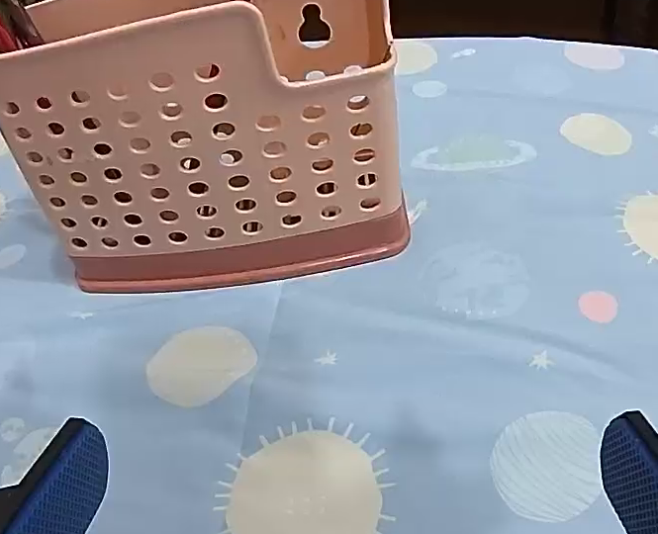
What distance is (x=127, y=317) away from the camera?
307mm

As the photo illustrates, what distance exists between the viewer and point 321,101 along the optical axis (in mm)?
246

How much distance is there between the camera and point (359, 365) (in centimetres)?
27.0

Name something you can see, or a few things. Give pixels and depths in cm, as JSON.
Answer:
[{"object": "pink perforated utensil holder", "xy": [194, 154], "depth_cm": 25.8}, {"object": "planet-print tablecloth", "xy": [451, 283], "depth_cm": 29.4}]

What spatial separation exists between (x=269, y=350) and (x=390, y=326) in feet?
0.187

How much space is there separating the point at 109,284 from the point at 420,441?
0.185 metres

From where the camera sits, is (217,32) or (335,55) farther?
(335,55)

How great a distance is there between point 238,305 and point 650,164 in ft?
0.843

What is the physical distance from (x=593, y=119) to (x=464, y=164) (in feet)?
0.340

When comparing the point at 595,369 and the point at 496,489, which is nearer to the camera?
the point at 496,489

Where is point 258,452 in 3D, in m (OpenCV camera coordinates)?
(-0.030, 0.077, 0.248)

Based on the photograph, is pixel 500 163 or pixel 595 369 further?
pixel 500 163

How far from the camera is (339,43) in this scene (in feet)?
0.937

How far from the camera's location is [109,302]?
317 millimetres

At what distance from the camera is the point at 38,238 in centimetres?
36.0

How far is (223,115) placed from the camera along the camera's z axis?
24.4 cm

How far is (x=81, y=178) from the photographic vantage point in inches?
10.70

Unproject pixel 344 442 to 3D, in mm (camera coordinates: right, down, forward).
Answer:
(6, 72, 246)
